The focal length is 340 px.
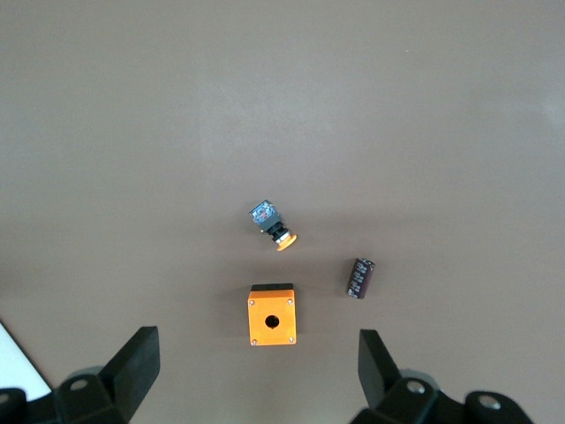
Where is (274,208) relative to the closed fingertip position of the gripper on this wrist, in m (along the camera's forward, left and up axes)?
(0.383, 0.006, 0.067)

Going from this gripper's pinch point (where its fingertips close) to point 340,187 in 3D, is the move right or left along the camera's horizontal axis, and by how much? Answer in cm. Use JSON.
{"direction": "right", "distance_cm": 10.2}

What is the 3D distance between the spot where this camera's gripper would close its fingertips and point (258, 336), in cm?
39.4

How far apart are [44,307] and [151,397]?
24.7cm

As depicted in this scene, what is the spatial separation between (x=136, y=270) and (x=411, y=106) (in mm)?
530

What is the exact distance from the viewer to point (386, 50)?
20.74 inches

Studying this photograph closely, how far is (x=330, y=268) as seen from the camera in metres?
0.581

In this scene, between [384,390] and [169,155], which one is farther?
[169,155]

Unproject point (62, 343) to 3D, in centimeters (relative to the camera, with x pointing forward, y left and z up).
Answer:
(60.2, 39.6, -23.1)

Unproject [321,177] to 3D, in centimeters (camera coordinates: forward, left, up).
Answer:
(55.7, -6.0, 5.8)

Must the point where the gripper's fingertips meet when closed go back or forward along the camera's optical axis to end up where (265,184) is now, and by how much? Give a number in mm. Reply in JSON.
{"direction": "forward", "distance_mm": 395}

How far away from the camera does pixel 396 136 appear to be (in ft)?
1.793

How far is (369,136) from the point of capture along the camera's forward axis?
0.547m

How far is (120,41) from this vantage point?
52.5cm

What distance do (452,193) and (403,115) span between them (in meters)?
0.151

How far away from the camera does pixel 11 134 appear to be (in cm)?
54.7

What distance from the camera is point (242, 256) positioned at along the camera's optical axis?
57.8cm

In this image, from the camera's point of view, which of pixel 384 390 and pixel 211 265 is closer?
pixel 384 390

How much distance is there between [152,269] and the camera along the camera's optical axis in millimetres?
581

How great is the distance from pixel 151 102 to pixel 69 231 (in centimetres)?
25.8

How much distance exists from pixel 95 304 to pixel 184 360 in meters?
0.183

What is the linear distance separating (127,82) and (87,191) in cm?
18.8

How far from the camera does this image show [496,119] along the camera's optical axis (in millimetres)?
542

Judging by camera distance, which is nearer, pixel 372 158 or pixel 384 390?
pixel 384 390

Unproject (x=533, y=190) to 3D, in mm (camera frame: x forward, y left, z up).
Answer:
(559, -412, 38)
